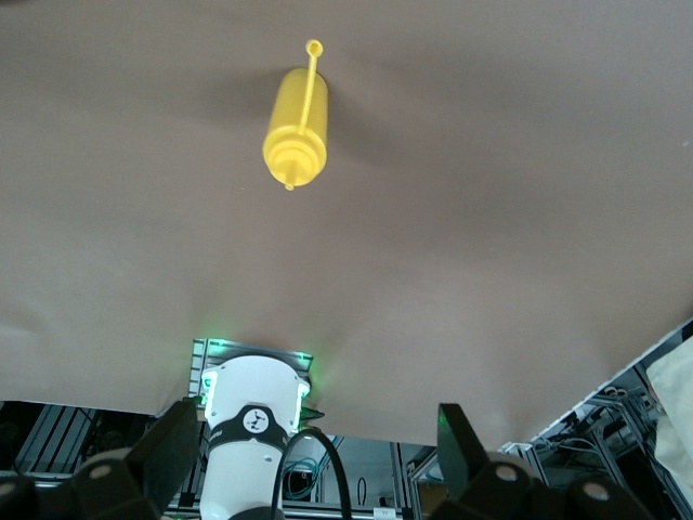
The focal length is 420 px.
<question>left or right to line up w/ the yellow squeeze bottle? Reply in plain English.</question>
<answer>With respect to the fingers, the yellow squeeze bottle is located on the left.</answer>
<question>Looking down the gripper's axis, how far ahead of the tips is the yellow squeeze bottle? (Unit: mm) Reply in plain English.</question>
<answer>The yellow squeeze bottle lies ahead of the gripper tips, along the gripper axis, by 157 millimeters.</answer>
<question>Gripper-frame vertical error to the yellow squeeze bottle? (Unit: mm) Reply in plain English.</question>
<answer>To line the gripper up with the yellow squeeze bottle in its own frame, it must move 125 millimeters up.</answer>
